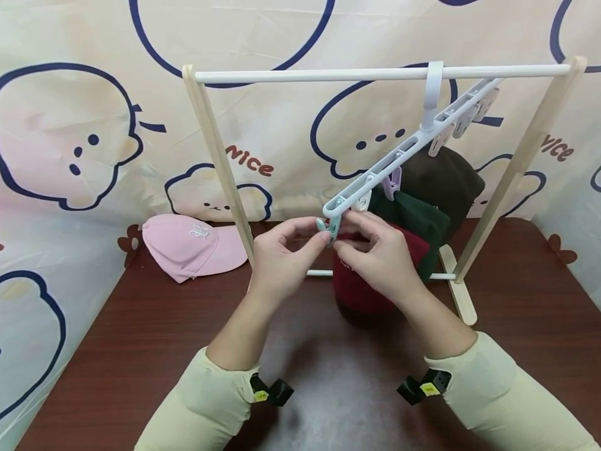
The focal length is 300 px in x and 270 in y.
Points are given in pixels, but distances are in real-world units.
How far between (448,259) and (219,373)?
52.9 centimetres

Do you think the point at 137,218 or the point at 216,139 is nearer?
the point at 216,139

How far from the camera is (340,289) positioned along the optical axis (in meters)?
0.569

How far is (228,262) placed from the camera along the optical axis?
2.222 ft

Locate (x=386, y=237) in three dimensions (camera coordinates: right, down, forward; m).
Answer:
(0.100, 0.016, 0.339)

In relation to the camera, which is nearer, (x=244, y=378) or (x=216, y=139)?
(x=244, y=378)

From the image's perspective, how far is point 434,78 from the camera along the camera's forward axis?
12.25 inches

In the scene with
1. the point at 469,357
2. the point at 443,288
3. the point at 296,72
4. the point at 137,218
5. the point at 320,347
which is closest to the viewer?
the point at 469,357

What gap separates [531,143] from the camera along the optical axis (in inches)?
14.43

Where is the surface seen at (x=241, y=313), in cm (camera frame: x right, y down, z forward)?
(-6.7, 11.2, 34.8)

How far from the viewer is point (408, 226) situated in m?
0.428

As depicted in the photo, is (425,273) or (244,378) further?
(425,273)

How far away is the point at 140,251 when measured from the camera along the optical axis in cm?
74.0

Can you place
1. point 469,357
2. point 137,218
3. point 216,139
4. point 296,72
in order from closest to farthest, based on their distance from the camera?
point 469,357 < point 216,139 < point 296,72 < point 137,218

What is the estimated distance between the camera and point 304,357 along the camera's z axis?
526 mm

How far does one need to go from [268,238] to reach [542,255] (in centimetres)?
66.0

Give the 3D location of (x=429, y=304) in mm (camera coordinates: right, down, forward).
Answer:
(146, 100, 330)

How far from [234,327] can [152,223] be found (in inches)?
16.16

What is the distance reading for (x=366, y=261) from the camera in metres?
0.344

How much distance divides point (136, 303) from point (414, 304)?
0.552m

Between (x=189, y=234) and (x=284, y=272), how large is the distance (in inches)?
14.91

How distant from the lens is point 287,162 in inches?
23.30

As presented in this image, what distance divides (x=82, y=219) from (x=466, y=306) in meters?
0.746
